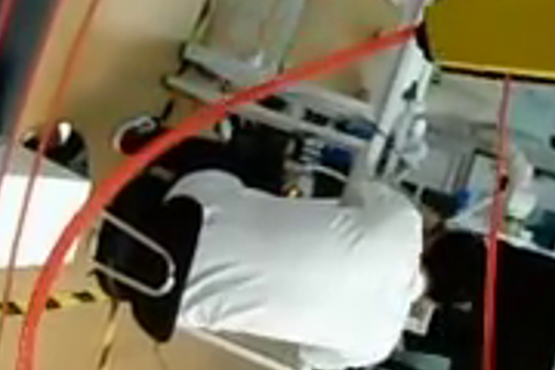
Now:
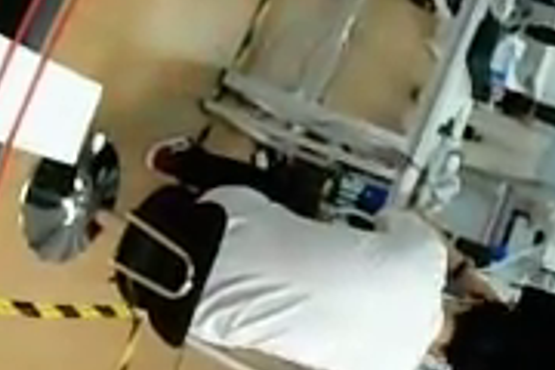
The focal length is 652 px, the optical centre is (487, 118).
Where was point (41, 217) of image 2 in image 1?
hidden
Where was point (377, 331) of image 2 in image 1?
[359, 306]
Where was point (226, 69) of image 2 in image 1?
[186, 42]
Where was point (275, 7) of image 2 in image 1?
out of view
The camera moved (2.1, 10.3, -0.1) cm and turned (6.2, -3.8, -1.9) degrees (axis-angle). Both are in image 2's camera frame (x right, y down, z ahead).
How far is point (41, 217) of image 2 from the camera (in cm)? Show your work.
Same point in image 1: hidden, so can't triangulate
Depth by eye ≈ 136.5 cm
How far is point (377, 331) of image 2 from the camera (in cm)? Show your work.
Same point in image 1: (359, 306)
Lens distortion: too large to triangulate
Depth by eye ≈ 137.5 cm
